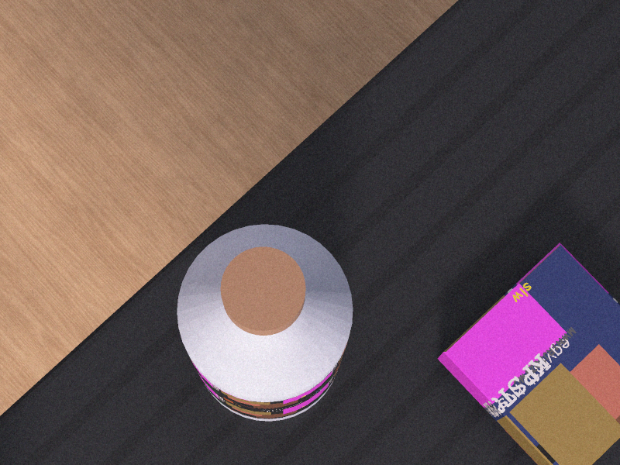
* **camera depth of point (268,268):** 0.515 metres
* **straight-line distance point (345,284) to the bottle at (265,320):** 0.062 metres
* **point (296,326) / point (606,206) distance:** 0.224 metres
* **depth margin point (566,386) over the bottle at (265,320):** 0.140 metres
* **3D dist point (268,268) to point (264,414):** 0.135 metres
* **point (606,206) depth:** 0.696 metres
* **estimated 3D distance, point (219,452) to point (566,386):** 0.160 metres
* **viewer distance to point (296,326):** 0.533 metres
